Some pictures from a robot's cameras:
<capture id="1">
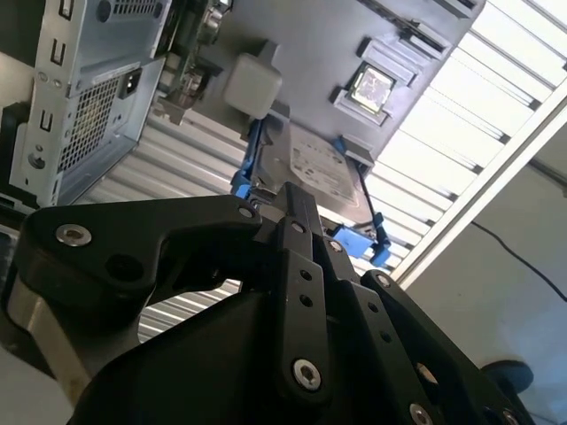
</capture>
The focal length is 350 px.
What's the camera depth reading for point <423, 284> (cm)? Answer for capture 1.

154.1

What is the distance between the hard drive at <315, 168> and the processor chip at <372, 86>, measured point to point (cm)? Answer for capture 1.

10.8

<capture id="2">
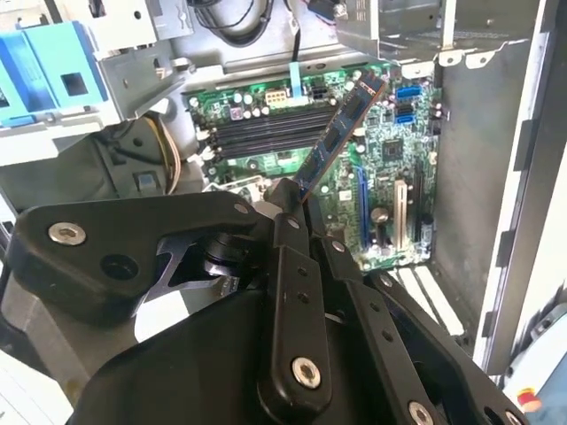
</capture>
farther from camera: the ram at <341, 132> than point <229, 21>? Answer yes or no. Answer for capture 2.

No

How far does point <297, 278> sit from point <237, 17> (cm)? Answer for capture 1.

28.6

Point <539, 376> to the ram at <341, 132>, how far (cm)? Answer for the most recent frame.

61.2

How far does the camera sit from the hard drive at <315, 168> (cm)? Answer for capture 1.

28.1

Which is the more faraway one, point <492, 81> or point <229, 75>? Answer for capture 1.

point <492, 81>

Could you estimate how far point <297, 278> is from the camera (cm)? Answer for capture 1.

8.9

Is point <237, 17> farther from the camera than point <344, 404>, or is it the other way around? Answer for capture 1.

point <237, 17>

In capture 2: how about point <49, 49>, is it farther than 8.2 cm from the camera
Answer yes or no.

Yes

